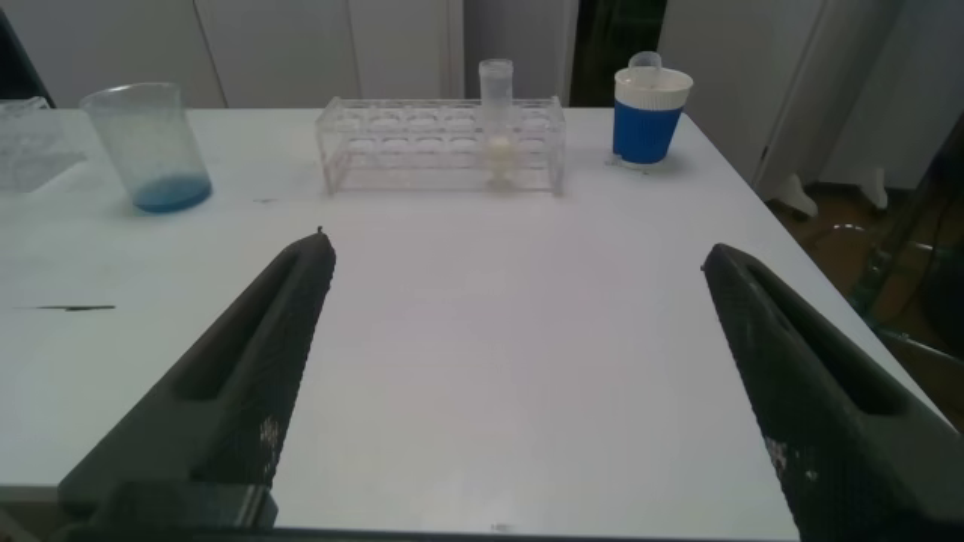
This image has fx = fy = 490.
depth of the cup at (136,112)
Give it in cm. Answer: 42.0 cm
